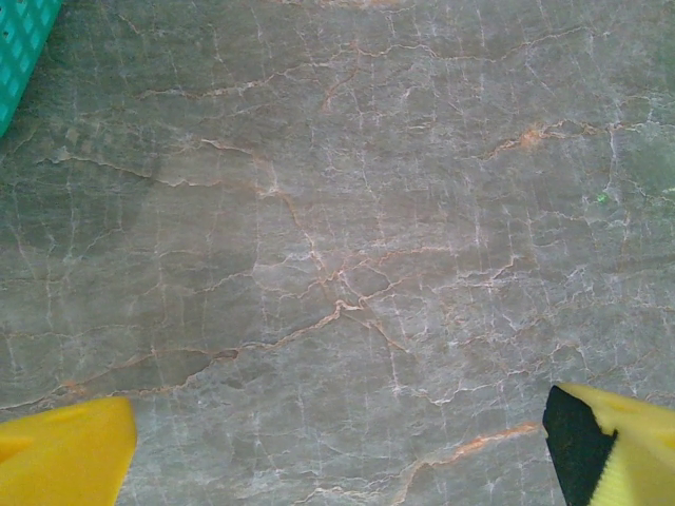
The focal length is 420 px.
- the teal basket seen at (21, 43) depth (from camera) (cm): 16
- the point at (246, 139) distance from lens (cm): 20
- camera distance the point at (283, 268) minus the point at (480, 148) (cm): -3
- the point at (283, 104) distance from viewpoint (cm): 21
